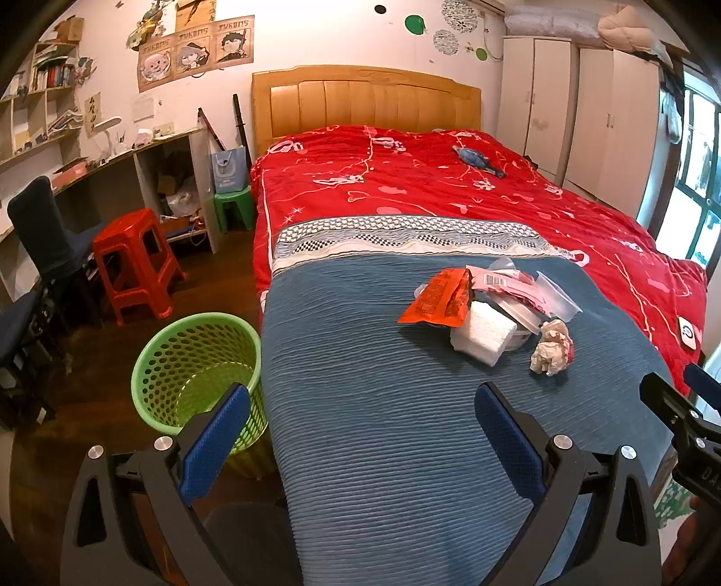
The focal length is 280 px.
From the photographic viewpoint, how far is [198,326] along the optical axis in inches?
19.99

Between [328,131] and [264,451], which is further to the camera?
[328,131]

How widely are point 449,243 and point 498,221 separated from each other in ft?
0.78

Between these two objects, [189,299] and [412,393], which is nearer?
[412,393]

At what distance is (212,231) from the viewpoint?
4.835ft

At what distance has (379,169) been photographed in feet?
3.37

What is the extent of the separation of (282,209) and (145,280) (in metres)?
0.79

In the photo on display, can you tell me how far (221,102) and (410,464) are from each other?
2.10m

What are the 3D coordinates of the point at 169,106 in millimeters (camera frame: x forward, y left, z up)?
(1162, 1289, 1356)

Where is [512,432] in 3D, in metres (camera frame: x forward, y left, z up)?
(0.074, -0.050, -0.041)

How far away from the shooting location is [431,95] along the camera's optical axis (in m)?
1.60

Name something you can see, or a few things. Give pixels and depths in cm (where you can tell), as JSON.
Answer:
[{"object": "blue blanket", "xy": [384, 405], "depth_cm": 25.2}, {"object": "orange wrapper", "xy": [439, 299], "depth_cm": 30.0}, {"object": "bed", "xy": [495, 189]}, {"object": "green basket", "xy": [198, 360], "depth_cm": 55.3}, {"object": "crumpled paper wad", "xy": [552, 347], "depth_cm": 25.4}, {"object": "foam block", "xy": [481, 335], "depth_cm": 28.2}]

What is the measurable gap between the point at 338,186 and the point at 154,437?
1025mm

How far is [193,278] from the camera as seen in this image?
1.31 meters

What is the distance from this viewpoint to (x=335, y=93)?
1430mm

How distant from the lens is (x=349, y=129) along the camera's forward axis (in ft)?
4.54

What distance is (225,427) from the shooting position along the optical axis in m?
0.09

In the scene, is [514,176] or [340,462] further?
[514,176]
